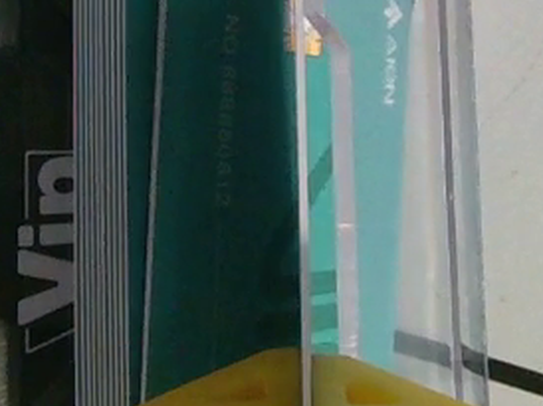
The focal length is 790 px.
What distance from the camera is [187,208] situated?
108mm

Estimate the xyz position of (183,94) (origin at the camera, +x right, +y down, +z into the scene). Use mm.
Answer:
(-12, -15, 107)

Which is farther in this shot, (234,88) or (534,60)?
(534,60)

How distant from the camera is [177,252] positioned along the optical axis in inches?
4.25

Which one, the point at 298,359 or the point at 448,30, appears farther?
the point at 448,30

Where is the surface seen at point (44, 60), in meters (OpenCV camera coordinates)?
(-0.034, -0.022, 0.118)

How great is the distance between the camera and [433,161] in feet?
0.449

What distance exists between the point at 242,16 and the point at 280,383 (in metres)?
0.052

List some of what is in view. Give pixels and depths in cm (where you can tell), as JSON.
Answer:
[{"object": "clear box", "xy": [450, 127]}, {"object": "thin credit card", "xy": [222, 127], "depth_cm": 11.1}]

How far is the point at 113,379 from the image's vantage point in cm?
10.6

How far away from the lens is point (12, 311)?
0.117 meters

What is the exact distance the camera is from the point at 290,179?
11.7 centimetres

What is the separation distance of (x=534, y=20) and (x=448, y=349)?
61 millimetres

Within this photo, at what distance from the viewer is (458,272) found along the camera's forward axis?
0.462ft

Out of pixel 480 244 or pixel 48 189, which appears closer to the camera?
pixel 48 189

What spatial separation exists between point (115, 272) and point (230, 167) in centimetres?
2.1

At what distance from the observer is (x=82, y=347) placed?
10.9 centimetres
